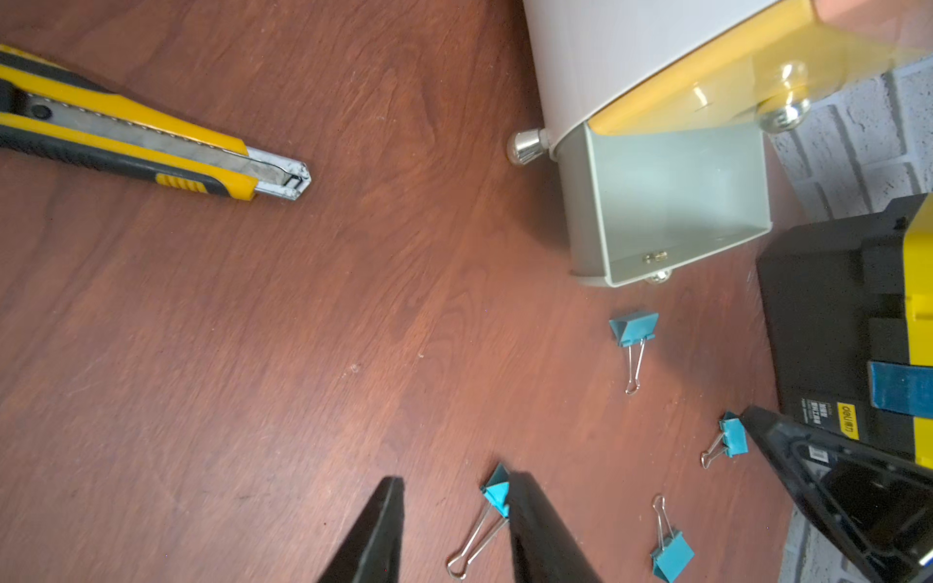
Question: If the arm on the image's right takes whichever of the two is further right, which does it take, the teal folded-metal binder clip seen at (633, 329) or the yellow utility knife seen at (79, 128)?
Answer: the teal folded-metal binder clip

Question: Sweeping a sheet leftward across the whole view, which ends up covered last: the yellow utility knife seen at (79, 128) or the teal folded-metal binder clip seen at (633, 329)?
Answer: the yellow utility knife

